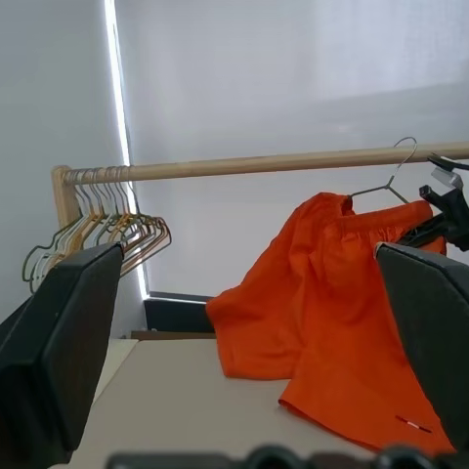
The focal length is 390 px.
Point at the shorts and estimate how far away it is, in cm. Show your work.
Position in the image: (322, 279)
Edges: (314, 196), (333, 432)
Size in pixels = √((333 − 314)² + (432 − 196)²) = 237 px
Actual size ≈ 34.1 cm
Distance from the camera = focal length × actual size ÷ size in pixels = 390 × 34.1 ÷ 237 = 56.1 cm
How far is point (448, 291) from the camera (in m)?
0.075
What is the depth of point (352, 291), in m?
0.569
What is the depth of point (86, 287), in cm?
7.7
